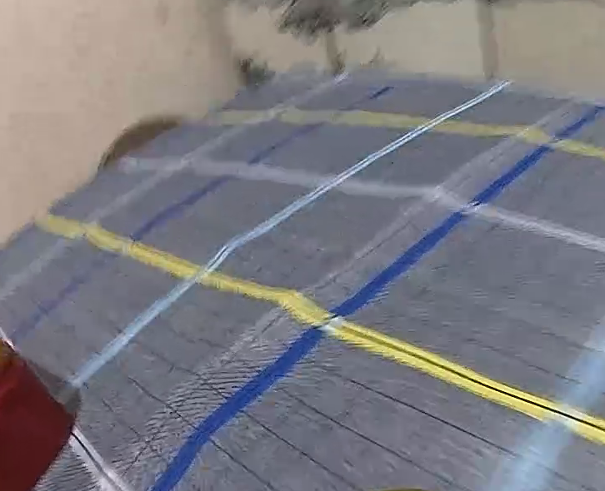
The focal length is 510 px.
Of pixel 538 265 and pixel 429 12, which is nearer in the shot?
pixel 538 265

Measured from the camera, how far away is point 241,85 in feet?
5.96

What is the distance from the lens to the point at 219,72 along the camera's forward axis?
1784mm

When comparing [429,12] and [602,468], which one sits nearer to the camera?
[602,468]

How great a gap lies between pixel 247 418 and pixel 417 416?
6.4cm

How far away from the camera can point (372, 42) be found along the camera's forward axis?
4.096 ft

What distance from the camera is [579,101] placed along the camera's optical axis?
0.38 m

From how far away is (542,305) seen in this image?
7.43 inches

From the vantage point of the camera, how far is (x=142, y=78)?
1.63m

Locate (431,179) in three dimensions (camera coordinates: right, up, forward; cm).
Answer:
(7.6, 4.2, 30.5)

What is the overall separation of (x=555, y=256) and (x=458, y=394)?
9.2 cm

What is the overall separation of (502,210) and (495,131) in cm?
12.1

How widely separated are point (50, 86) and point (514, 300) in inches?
64.69

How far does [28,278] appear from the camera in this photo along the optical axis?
1.262 feet

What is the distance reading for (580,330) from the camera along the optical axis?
17.1cm

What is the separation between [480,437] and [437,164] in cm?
21.3

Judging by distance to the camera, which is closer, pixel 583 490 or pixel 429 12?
pixel 583 490

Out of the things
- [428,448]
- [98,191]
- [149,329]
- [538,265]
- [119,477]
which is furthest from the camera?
[98,191]

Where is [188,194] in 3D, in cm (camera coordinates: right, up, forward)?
(-9.0, 4.3, 40.0)

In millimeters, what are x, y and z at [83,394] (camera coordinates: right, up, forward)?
(-110, -65, 230)

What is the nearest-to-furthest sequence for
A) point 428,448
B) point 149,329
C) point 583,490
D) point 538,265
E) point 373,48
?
point 583,490 < point 428,448 < point 538,265 < point 149,329 < point 373,48

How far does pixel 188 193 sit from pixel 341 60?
109.4 cm

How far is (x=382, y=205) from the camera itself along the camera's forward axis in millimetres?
291
